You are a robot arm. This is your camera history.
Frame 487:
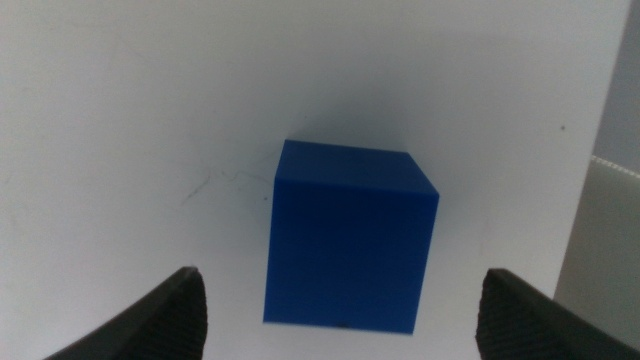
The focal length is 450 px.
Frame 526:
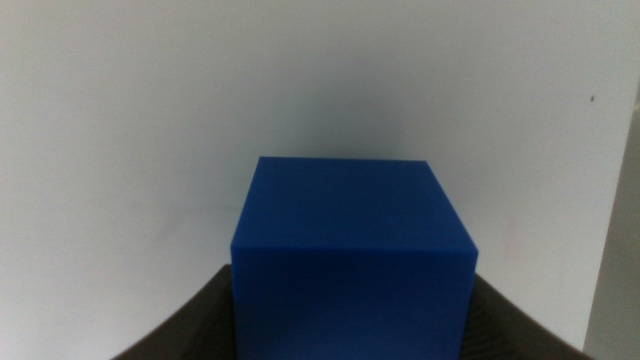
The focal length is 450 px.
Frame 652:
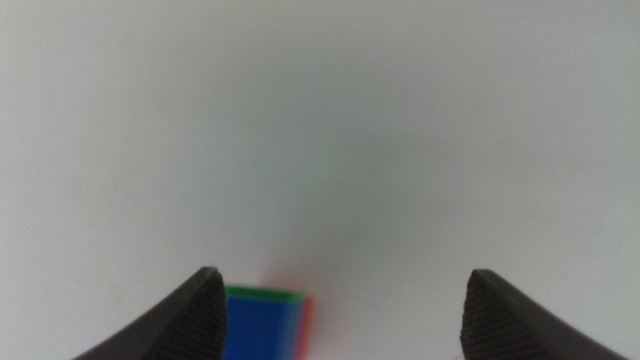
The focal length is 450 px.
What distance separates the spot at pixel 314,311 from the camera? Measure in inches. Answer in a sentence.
The depth of the spot at pixel 314,311 is 14.8 inches.
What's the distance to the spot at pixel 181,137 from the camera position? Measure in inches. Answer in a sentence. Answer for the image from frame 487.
The spot at pixel 181,137 lies at roughly 7.1 inches from the camera.
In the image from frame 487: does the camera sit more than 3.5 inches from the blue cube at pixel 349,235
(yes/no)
yes
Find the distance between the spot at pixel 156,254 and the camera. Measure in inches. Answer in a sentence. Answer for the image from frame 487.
From the lens, the spot at pixel 156,254 is about 7.7 inches away.
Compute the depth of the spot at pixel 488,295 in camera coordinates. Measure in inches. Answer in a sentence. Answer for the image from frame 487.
The z-distance from the camera to the spot at pixel 488,295 is 4.5 inches.
